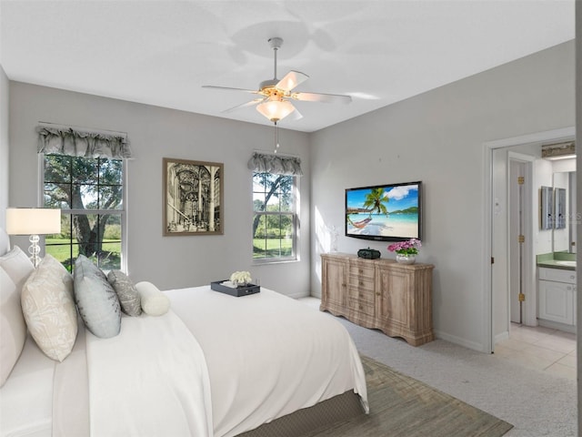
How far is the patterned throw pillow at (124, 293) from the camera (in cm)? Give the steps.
Edge pixels: (115, 269), (137, 316)
Real span ~ 32.9 cm
Span in the image = sqrt((137 - 115)**2 + (316 - 269)**2) = 52 px
Focal length ~ 350 px
Distance = focal length * real span / span in the image = 350 * 32.9 / 52 = 221.4 cm
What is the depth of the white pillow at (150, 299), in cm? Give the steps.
Edge pixels: (150, 282), (150, 316)
Real span ~ 21.4 cm
Span in the image = 316 - 282 = 34 px
Distance = focal length * real span / span in the image = 350 * 21.4 / 34 = 220.3 cm
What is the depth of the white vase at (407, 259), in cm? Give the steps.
Edge pixels: (395, 258), (415, 259)
Real span ~ 21.8 cm
Span in the image = sqrt((415 - 395)**2 + (259 - 258)**2) = 20 px
Distance = focal length * real span / span in the image = 350 * 21.8 / 20 = 381.5 cm
